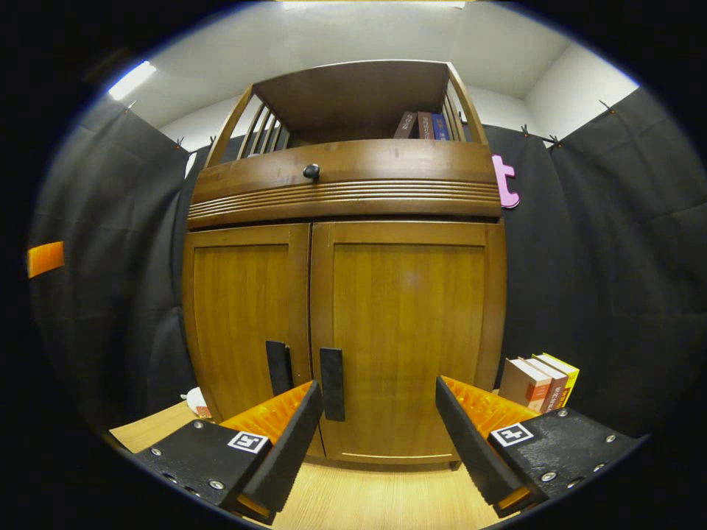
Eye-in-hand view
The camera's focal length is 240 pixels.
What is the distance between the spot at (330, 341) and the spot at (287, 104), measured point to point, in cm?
about 91.8 cm
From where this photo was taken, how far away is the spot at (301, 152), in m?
about 0.385 m
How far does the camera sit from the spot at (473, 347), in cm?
about 30.0 cm
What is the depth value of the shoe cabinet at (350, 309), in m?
about 0.346 m
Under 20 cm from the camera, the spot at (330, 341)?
no
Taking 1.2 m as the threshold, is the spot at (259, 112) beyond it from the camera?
no
